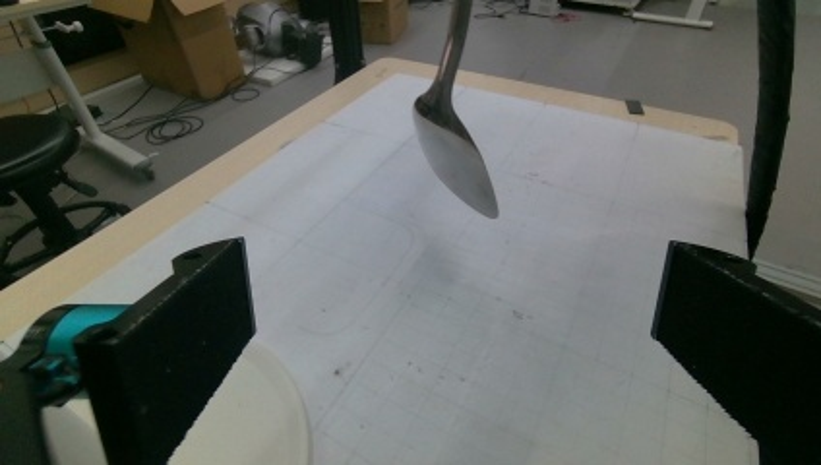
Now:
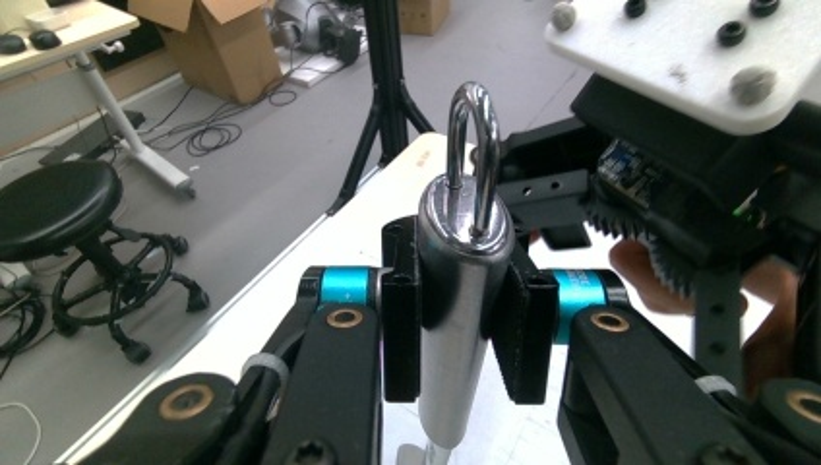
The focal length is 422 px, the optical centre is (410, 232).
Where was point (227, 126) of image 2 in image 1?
[188, 119]
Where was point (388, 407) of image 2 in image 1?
[347, 213]
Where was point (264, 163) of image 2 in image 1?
[226, 149]
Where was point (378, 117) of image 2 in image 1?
hidden
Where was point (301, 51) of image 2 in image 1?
[263, 55]
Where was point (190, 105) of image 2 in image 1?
[150, 102]
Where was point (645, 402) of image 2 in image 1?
on the gripper
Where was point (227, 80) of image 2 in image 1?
[189, 75]
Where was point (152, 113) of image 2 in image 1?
[109, 108]
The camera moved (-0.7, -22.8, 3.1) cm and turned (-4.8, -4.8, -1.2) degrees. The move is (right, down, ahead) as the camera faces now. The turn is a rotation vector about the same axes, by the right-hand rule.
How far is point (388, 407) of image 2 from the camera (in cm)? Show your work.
In image 1: (347, 213)
Lens distortion: small
Corrected for the turn = (347, 213) rotated by (4.8, 4.8, 1.2) degrees = (383, 177)
Disparity in y = 177 - 407 = -230 px
Pixels from centre = 177 - 232 = -55 px
Depth = (focal length * move down - pixels from centre * move ahead) / disparity = (422 * (-22.8) - (-55) * 3.1) / (-230) = (-9621.6 - (-170.5)) / (-230) = -9451.1 / (-230) = 41.1 cm
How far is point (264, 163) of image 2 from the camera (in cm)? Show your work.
In image 1: (226, 149)
Lens distortion: small
Corrected for the turn = (226, 149) rotated by (4.8, 4.8, 1.2) degrees = (266, 111)
Disparity in y = 111 - 163 = -52 px
Pixels from centre = 111 - 232 = -121 px
Depth = (focal length * move down - pixels from centre * move ahead) / disparity = (422 * (-22.8) - (-121) * 3.1) / (-52) = (-9621.6 - (-375.1)) / (-52) = -9246.5 / (-52) = 177.8 cm
